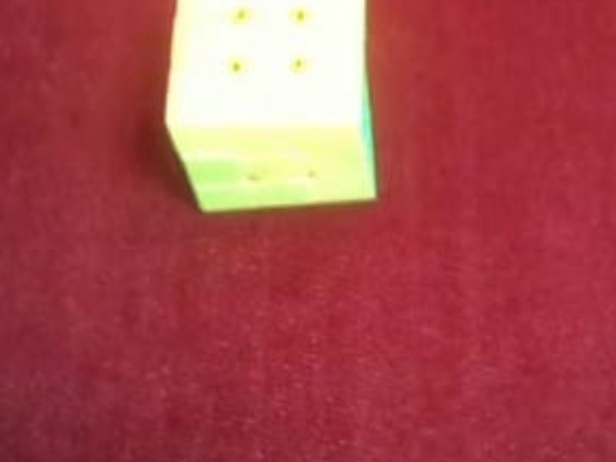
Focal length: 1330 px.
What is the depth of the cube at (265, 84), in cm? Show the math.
True size ≈ 5.5 cm
Opposite edges: (168, 90), (365, 79)
Size in the image = √((365 - 168)² + (90 - 79)²) = 197 px
Distance from the camera = focal length · true size / size in the image = 1330 · 5.5 / 197 = 37.1 cm
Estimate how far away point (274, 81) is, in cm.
36.8
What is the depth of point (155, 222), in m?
0.412
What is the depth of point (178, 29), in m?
0.380
